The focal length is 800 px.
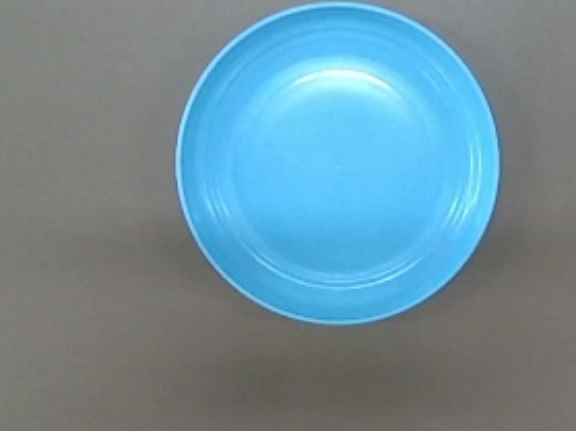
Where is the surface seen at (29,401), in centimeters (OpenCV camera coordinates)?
(-18.1, 13.1, 56.4)

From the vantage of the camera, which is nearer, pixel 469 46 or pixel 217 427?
pixel 469 46

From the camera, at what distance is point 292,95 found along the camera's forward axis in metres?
0.507

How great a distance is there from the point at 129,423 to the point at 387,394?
18.2 cm

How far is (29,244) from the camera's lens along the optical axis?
21.39 inches

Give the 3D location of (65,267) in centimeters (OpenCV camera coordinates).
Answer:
(-14.8, 3.5, 54.4)

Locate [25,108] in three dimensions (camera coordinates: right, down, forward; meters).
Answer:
(-0.167, -0.067, 0.528)

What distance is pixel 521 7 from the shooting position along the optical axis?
49.2 centimetres

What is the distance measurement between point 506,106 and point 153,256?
0.249m

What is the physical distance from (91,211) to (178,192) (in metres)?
0.073

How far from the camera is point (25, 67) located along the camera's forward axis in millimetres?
523

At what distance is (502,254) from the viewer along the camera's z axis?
1.704 ft

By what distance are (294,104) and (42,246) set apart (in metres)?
0.193

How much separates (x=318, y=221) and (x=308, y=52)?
10.6 cm

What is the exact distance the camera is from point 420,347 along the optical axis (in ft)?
1.754

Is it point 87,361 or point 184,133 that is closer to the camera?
point 184,133

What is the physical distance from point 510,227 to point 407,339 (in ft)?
0.332

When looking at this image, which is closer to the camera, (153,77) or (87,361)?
(153,77)

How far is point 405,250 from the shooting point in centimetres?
51.5

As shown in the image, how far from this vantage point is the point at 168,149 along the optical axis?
0.525 metres

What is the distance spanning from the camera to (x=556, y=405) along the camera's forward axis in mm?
533
